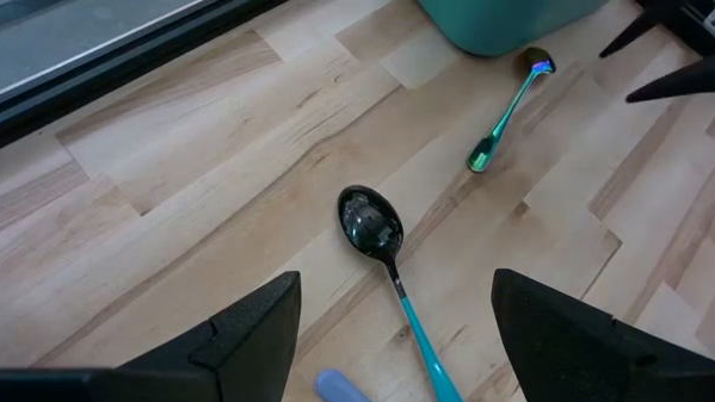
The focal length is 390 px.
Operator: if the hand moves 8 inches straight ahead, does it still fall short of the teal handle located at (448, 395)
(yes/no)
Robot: No.
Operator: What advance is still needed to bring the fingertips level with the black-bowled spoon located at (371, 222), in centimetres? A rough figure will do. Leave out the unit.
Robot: 16
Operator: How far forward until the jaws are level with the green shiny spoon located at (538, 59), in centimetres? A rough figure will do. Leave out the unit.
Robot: 31
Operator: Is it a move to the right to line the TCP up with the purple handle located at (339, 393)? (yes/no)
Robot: No.
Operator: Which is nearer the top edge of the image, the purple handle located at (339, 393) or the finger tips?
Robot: The finger tips.
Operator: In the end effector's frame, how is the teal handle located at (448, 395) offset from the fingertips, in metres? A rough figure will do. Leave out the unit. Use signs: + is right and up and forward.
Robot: 0.05, -0.14, 0.10
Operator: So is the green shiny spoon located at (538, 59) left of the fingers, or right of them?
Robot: right
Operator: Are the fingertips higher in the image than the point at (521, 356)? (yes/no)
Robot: Yes.
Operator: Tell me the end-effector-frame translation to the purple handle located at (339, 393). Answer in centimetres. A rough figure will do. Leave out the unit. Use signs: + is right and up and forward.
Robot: -2, -13, 9
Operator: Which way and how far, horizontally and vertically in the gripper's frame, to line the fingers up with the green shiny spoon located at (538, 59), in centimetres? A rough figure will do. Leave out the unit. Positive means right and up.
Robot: 16, 7
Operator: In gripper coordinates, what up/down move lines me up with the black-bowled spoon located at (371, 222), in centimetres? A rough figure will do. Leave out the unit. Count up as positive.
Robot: -4
